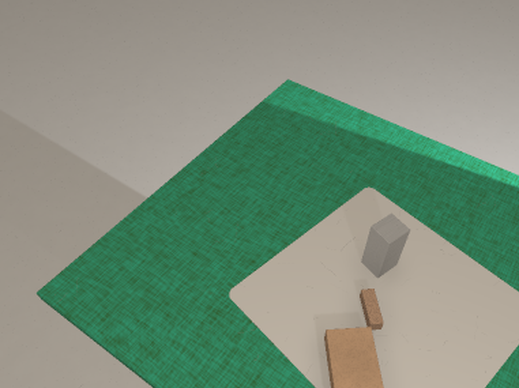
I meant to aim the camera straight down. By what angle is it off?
42°
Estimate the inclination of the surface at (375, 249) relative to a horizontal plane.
90°
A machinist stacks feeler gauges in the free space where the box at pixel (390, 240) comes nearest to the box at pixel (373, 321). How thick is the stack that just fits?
3.7 centimetres
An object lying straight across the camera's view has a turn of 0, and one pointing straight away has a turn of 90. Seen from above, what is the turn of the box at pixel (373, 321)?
85°
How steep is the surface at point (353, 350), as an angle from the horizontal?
0°
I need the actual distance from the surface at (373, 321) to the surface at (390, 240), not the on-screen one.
13.7 centimetres
